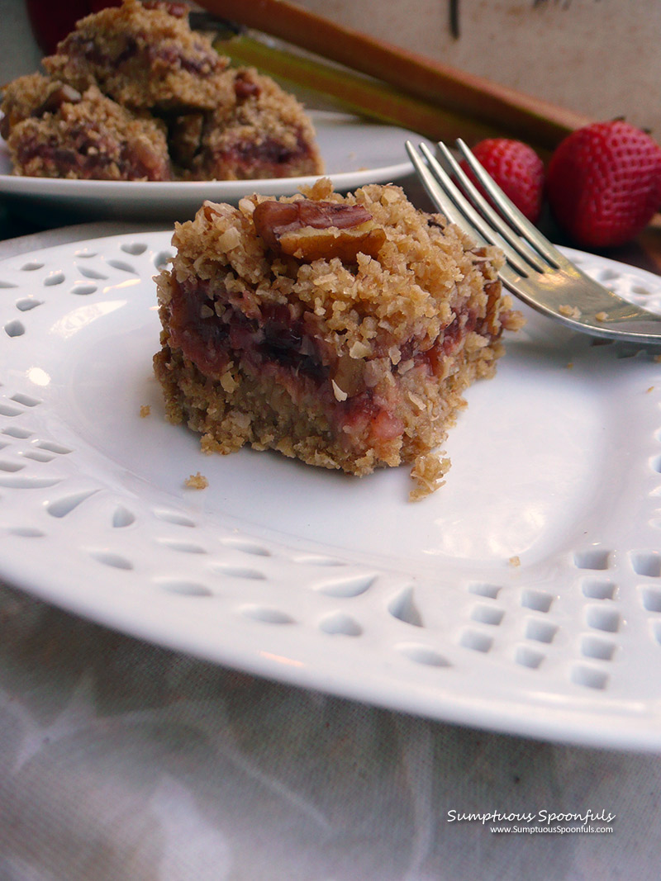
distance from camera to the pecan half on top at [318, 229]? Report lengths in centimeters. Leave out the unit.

19.0

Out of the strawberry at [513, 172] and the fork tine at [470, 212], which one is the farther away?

strawberry

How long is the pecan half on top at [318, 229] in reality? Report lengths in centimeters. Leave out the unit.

2.3

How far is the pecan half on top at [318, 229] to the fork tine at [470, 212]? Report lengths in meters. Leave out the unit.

0.070

